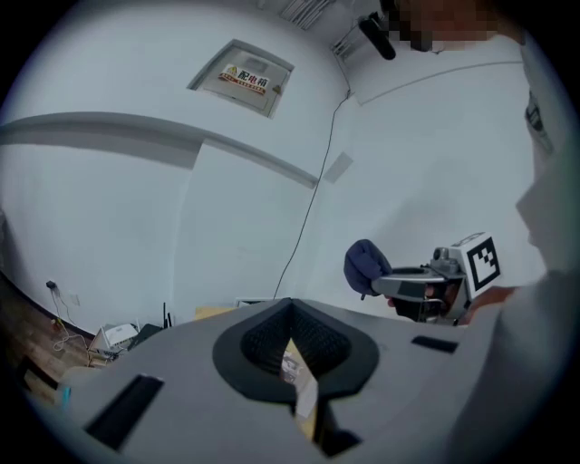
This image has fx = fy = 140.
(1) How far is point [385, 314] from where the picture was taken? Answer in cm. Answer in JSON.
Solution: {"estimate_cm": 44.9}
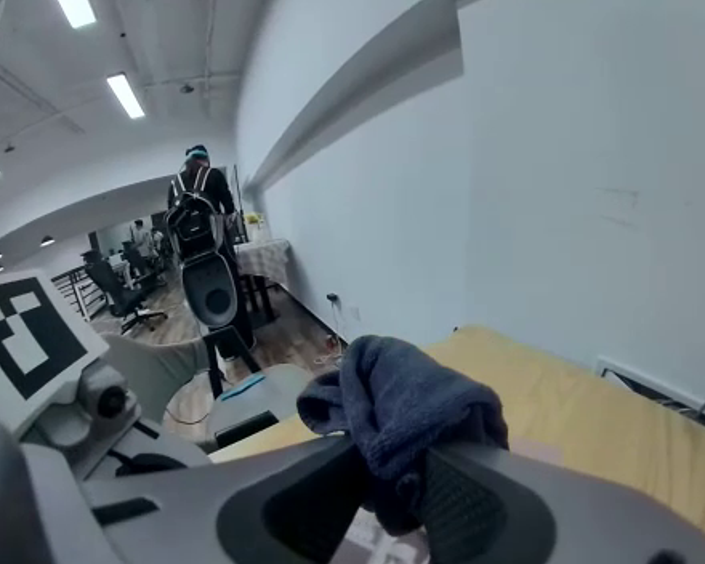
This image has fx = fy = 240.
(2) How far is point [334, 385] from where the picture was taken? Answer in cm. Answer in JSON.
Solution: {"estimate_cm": 12.0}
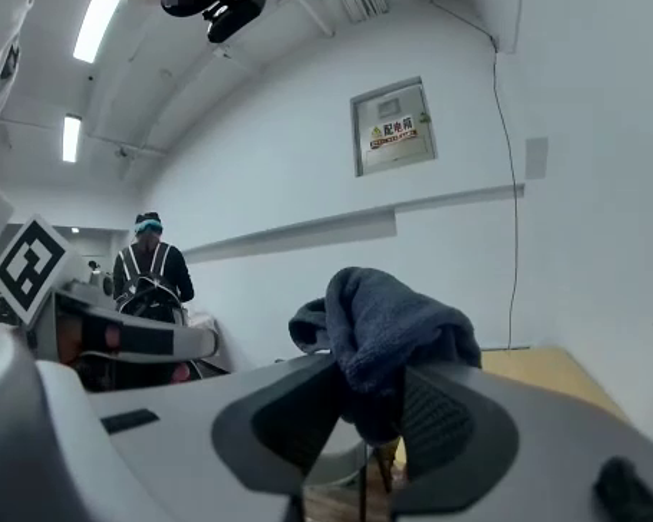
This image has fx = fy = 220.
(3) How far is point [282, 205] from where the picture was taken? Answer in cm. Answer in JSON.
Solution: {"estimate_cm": 150.4}
